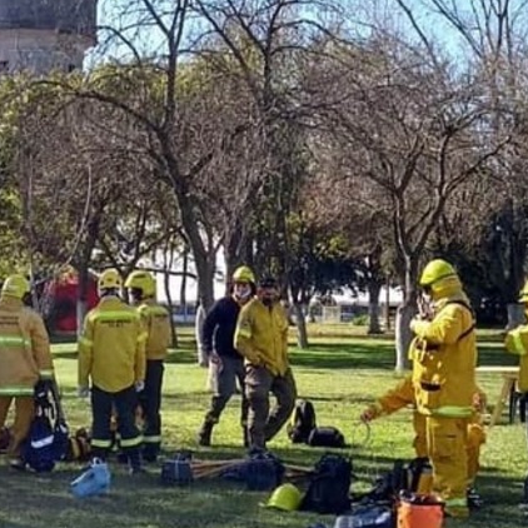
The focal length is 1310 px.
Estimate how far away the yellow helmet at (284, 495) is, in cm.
1027.3
